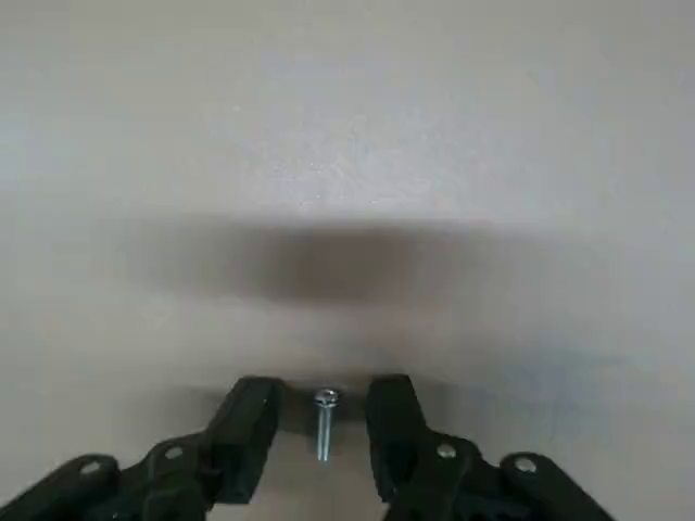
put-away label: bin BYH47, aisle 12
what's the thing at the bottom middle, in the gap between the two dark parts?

a silver screw

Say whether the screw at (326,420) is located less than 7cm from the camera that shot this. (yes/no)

no

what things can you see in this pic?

a silver screw, two black gripper fingers and a plain pale surface.

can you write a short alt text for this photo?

a black robot gripper open around a small silver screw on a plain pale surface.

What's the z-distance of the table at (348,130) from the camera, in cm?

15.0

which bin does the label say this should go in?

bin BYH47

